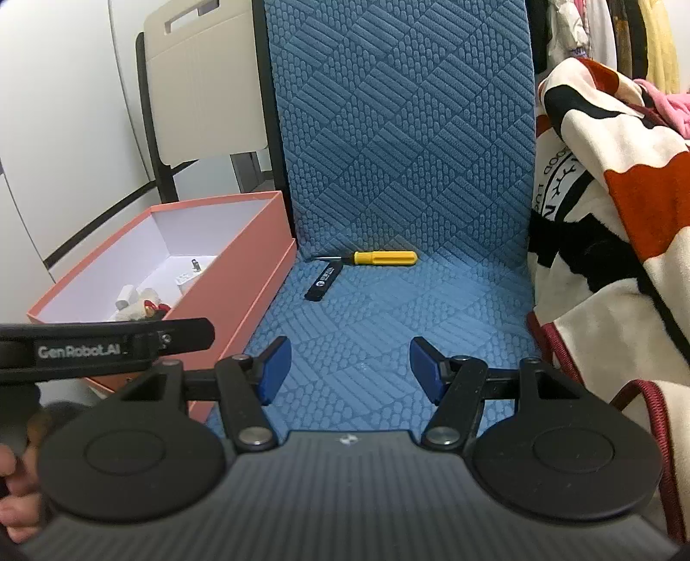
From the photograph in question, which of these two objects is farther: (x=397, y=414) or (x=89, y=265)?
(x=89, y=265)

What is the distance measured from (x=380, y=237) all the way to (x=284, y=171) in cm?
17.3

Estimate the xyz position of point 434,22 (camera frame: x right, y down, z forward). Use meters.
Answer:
(0.106, -0.303, 0.297)

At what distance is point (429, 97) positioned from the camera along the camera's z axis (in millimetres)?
351

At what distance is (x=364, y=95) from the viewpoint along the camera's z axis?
0.373m

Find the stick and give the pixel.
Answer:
(324,282)

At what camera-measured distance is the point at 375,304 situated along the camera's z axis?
410 millimetres

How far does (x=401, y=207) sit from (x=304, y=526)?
0.433 meters

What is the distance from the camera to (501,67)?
0.989ft

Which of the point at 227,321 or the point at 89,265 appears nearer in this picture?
the point at 227,321

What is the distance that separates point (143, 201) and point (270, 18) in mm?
594

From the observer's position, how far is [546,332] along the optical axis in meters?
0.244

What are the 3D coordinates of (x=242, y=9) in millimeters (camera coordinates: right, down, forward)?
(-151, -388, 344)

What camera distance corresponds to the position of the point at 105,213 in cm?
61.3

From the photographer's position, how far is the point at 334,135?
412 mm

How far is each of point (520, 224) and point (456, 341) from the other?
186 millimetres

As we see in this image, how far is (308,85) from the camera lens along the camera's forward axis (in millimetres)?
384

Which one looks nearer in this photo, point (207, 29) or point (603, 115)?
point (603, 115)
